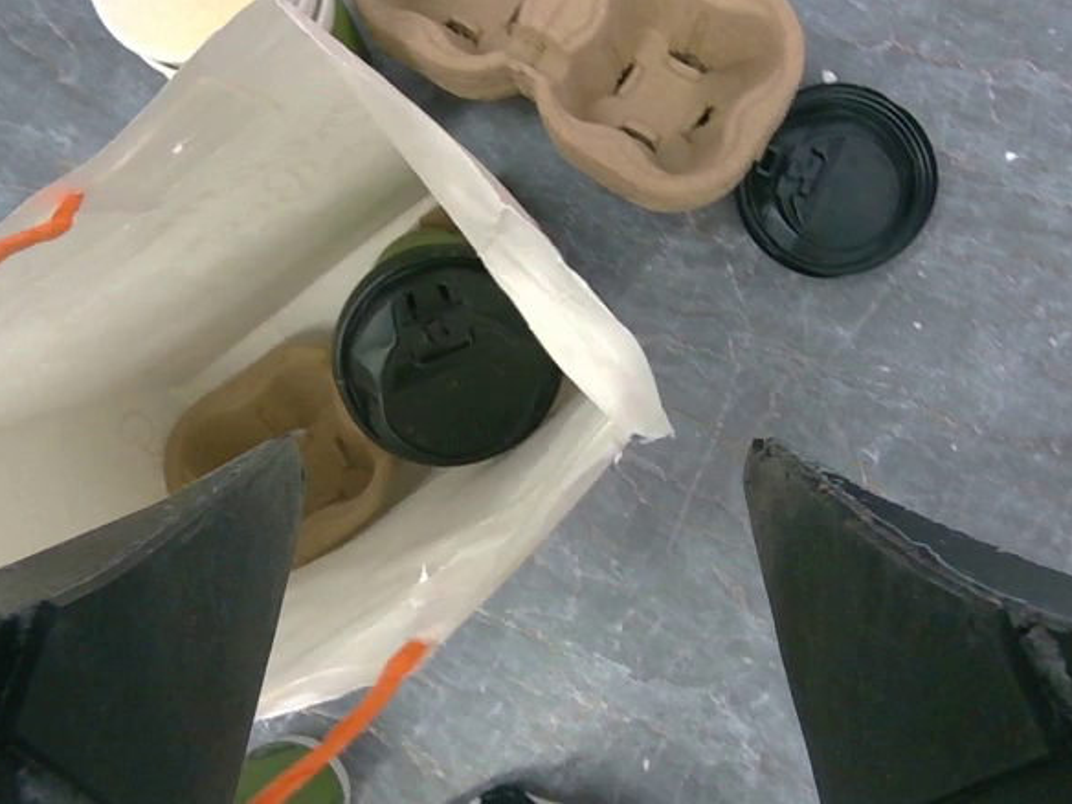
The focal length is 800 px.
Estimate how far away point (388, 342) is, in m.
0.294
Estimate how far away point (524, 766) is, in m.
0.413
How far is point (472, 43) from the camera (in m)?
0.403
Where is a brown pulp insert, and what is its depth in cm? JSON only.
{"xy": [645, 37], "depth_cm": 38.9}
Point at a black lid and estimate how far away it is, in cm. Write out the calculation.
Pixel: (834, 197)
Opposite edges: (792, 268), (895, 105)
Size in the image = √((895 - 792)² + (268 - 105)²) = 193 px
Actual size ≈ 9.2 cm
Distance = focal length × actual size / size in the image = 800 × 9.2 / 193 = 38.1 cm
